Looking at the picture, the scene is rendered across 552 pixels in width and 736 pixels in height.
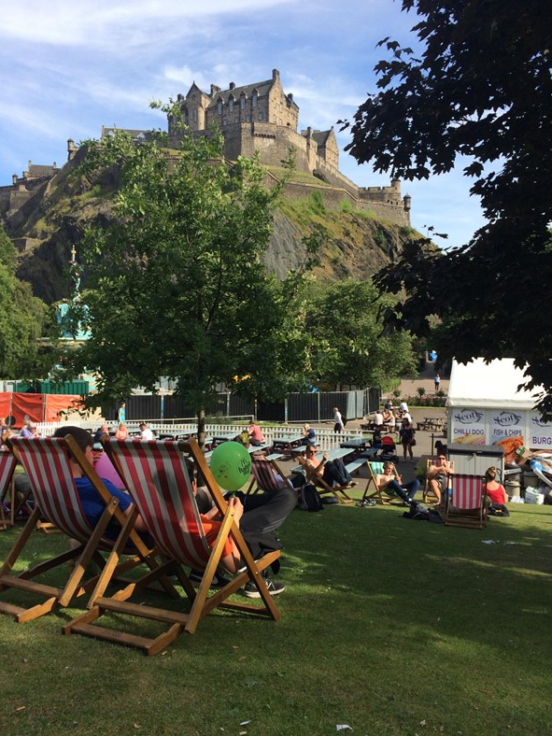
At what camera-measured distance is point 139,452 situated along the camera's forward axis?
4.05 meters

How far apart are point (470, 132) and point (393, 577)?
5.29 m

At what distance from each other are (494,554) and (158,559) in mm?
4073

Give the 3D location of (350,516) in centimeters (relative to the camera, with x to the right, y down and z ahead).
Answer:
(120, 239, 1012)

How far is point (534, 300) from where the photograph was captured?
600 centimetres

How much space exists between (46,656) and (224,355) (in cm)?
639

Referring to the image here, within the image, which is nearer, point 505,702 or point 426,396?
point 505,702

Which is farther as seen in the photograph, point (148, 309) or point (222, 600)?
point (148, 309)

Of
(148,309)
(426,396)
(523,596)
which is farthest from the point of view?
(426,396)

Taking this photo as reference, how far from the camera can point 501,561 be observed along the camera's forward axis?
715 centimetres

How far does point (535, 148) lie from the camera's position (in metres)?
7.15

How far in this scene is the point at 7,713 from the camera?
308 centimetres

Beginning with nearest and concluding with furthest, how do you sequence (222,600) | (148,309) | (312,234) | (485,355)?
(222,600), (485,355), (148,309), (312,234)

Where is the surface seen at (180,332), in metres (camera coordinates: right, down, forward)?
(-1.51, -0.57, 9.98)

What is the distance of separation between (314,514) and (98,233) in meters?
6.12

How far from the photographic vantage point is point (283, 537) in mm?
7922

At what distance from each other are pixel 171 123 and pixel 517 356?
935 centimetres

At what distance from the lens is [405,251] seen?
23.9 feet

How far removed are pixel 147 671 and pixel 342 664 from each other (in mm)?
1150

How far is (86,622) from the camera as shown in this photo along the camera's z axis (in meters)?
4.21

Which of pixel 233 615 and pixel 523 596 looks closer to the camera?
pixel 233 615

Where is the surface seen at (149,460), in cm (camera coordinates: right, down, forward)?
(-81, 59, 403)

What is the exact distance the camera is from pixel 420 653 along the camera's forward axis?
406 centimetres
